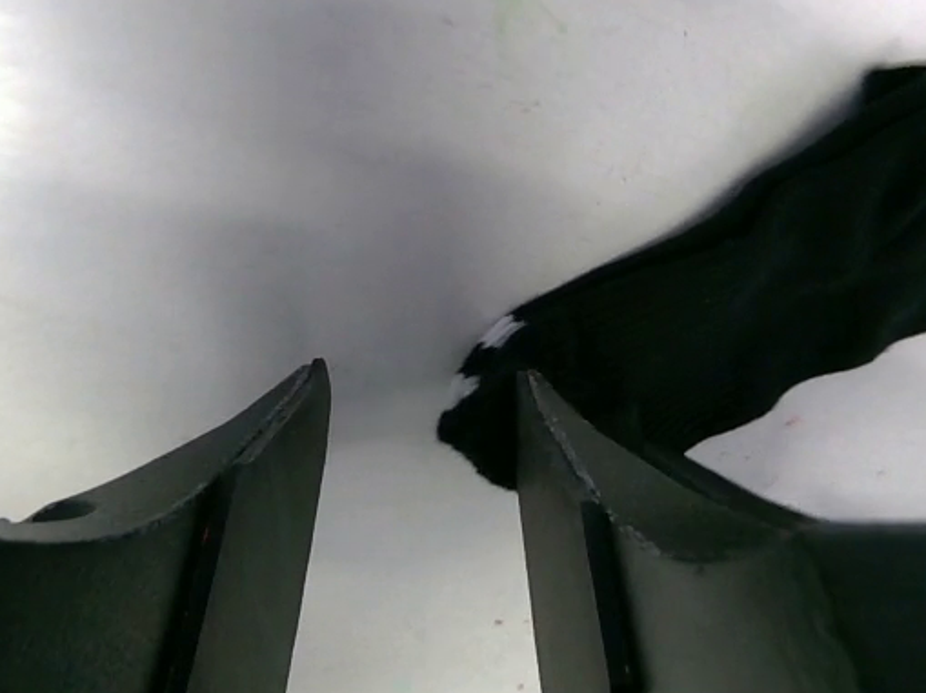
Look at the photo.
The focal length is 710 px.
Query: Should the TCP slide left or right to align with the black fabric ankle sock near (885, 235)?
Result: Right.
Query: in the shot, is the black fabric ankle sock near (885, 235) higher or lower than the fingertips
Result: Higher.
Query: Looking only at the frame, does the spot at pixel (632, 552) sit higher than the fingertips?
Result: No.
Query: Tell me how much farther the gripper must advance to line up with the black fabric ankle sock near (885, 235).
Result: 2.2 inches.
